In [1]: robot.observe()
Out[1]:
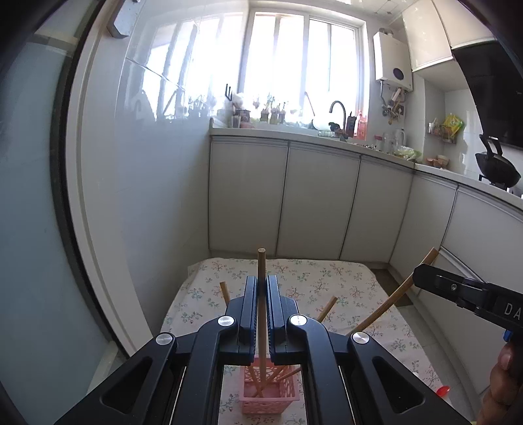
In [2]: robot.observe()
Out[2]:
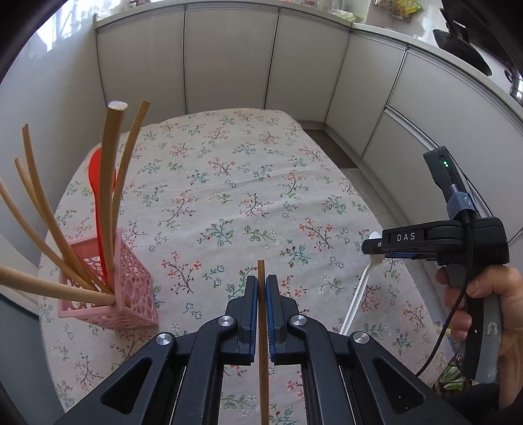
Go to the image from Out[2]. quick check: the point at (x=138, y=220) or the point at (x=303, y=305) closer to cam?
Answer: The point at (x=303, y=305).
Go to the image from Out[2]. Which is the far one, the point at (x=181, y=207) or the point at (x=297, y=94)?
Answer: The point at (x=297, y=94).
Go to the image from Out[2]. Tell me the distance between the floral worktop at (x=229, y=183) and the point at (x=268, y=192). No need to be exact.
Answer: 70 mm.
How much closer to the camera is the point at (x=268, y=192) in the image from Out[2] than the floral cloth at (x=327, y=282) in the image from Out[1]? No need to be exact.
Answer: 257 mm.
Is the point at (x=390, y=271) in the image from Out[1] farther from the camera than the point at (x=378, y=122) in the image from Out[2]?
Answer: Yes.
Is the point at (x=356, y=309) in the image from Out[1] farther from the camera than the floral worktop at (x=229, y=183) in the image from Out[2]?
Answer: Yes.
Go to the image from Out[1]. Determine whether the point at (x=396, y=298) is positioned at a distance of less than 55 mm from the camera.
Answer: No.
